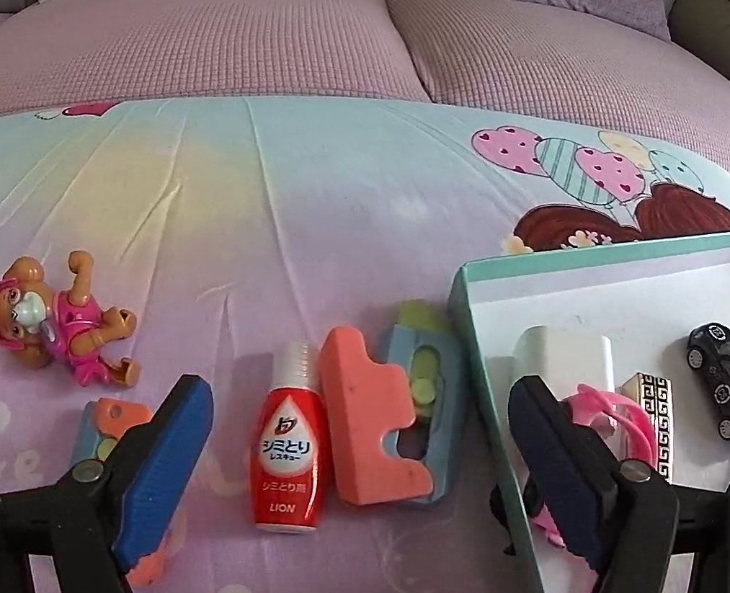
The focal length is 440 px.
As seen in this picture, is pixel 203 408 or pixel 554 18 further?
pixel 554 18

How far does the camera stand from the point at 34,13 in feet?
1.45

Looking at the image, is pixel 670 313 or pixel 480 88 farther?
pixel 480 88

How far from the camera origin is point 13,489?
12.8 cm

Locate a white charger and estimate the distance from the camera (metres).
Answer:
(566, 356), 0.162 metres

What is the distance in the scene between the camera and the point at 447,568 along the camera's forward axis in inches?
5.44

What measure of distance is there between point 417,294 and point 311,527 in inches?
4.54

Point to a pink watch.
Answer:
[612,410]

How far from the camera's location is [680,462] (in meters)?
0.16

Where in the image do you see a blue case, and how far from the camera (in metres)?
(425, 395), 0.160 metres

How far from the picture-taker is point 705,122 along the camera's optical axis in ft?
1.38

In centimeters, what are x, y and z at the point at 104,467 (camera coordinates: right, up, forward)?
(-5.2, -3.5, 7.3)

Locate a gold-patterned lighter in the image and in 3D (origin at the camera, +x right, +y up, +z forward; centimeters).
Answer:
(663, 423), at (12.9, -5.7, 15.5)

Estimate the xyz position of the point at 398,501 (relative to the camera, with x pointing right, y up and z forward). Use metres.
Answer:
(0.012, -0.069, 0.138)

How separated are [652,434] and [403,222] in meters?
0.16

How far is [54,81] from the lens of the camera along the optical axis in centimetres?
32.5

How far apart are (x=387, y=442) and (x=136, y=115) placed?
0.29 metres

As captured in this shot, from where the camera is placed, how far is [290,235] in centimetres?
22.1

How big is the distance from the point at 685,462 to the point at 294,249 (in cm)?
22.1

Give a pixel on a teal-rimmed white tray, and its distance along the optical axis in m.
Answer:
[477,345], 0.162 m

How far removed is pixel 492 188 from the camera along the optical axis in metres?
0.26

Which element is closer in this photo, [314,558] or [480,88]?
[314,558]

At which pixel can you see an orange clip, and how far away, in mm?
(371, 428), 147 mm
